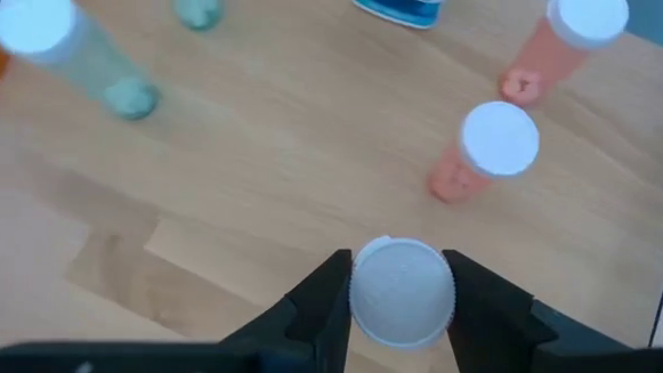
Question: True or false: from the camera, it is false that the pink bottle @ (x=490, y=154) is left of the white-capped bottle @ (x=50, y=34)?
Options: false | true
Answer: true

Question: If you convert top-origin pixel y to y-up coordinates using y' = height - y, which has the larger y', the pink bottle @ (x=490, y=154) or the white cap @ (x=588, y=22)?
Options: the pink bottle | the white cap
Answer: the white cap

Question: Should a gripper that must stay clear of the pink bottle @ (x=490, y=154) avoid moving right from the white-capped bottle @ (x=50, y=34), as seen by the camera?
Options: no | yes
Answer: yes

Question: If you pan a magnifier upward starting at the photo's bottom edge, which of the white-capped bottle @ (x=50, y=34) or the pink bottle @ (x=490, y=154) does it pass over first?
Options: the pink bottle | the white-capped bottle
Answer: the pink bottle

